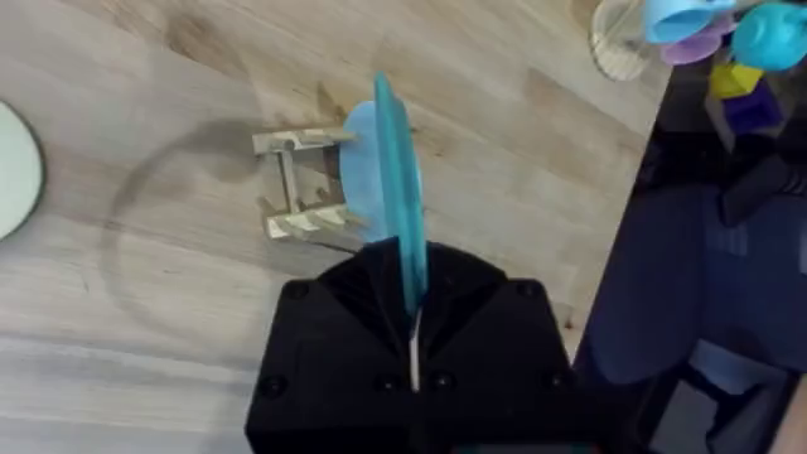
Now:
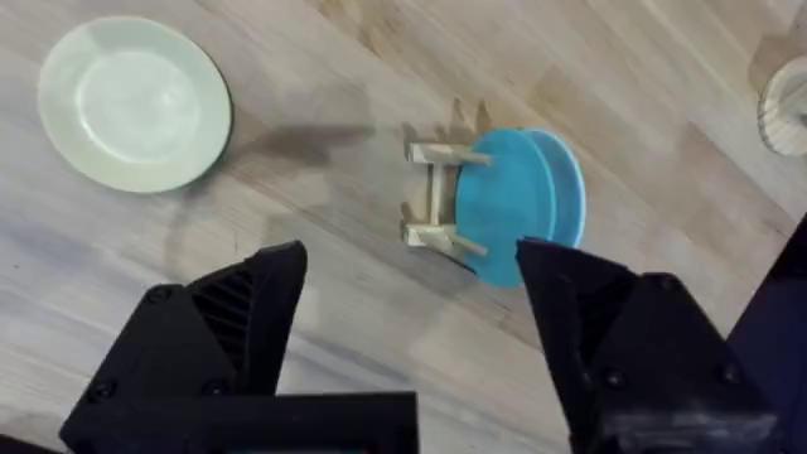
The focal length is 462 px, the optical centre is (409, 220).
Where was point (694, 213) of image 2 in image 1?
[553, 151]
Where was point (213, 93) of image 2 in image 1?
[8, 132]
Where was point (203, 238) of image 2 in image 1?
[44, 288]
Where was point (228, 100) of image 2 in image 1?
[29, 135]
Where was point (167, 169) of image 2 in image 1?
out of view
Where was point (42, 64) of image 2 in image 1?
out of view
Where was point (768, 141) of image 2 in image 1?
[604, 71]
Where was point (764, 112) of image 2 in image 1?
[594, 46]
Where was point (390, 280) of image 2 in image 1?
[268, 282]
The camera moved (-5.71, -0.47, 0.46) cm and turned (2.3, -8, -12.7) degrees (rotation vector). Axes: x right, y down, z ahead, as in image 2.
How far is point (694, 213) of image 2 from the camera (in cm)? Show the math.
Same point in image 1: (553, 151)
Lens distortion: small
Corrected for the turn = (553, 151) rotated by (-2.3, 8, 12.7) degrees = (637, 209)
Parallax in x = 637 - 694 = -57 px
Pixels from centre = 637 - 409 = 228 px
Depth = (focal length × move right - pixels from centre × move ahead) / parallax = (462 × (-5.71) - 228 × 0.46) / (-57) = (-2638.02 - 104.88) / (-57) = -2742.9 / (-57) = 48.1 cm
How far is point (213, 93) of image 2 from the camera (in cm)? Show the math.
Same point in image 1: (8, 132)
Lens distortion: small
Corrected for the turn = (8, 132) rotated by (-2.3, 8, 12.7) degrees = (135, 88)
Parallax in x = 135 - 213 = -78 px
Pixels from centre = 135 - 409 = -274 px
Depth = (focal length × move right - pixels from centre × move ahead) / parallax = (462 × (-5.71) - (-274) × 0.46) / (-78) = (-2638.02 - (-126.04)) / (-78) = -2511.98 / (-78) = 32.2 cm
